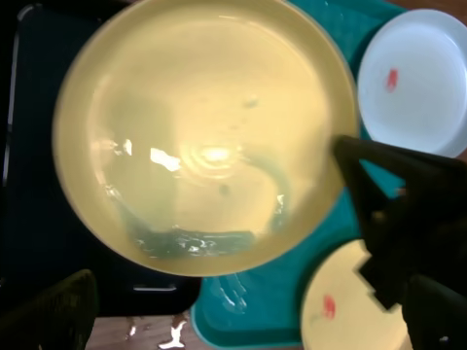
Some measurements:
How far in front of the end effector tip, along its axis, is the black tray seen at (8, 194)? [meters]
0.167
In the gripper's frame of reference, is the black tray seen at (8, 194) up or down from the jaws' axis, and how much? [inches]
down by 2.5
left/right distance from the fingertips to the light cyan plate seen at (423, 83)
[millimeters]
right by 219
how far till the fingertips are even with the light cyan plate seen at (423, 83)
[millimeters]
341
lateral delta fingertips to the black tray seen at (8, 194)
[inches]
left by 8.4
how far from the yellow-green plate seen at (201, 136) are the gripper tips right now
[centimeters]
13.4
